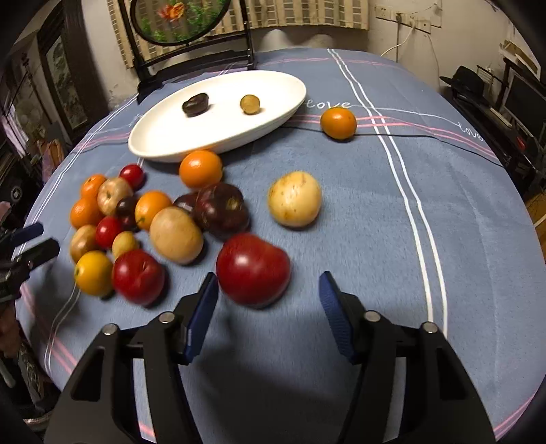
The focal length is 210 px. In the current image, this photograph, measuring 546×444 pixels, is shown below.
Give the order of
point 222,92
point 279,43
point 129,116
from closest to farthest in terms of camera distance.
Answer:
point 222,92
point 129,116
point 279,43

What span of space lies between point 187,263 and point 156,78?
2.082 ft

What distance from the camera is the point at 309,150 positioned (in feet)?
0.657

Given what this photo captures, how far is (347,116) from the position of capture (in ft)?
0.613

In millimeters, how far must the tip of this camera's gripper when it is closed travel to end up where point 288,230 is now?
39

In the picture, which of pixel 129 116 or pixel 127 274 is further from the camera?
pixel 129 116

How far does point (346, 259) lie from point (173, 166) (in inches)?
7.87

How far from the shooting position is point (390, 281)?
0.381 ft

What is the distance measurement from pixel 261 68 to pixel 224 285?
515 millimetres

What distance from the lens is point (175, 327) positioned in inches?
2.72

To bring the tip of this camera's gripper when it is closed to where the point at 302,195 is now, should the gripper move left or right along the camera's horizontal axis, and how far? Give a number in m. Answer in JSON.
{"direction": "right", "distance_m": 0.019}

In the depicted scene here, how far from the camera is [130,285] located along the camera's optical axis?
10.6 centimetres

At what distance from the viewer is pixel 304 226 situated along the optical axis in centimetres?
15.0

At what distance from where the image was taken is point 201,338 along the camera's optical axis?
7.8cm

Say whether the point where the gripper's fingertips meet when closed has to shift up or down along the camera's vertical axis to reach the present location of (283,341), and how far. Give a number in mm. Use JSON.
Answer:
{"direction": "down", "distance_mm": 32}

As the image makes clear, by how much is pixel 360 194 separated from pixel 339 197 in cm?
2.0

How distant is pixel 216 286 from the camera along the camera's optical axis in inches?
4.33

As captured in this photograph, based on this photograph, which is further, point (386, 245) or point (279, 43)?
point (279, 43)

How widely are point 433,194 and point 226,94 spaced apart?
1.104 ft

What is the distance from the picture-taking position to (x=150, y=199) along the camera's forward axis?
14.5cm

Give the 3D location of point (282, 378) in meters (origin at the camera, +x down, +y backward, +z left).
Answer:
(0.086, -0.093, -0.007)

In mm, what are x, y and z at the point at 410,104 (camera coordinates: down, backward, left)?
(-188, -238, -222)

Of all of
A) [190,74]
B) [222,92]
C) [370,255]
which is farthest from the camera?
[190,74]

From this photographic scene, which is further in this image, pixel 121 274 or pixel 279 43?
pixel 279 43

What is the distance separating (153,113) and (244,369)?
36.9cm

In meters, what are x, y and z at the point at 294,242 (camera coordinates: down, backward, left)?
(0.013, -0.144, -0.017)

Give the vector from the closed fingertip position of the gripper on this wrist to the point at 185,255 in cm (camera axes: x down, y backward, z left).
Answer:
(-1.5, -0.1, 5.7)
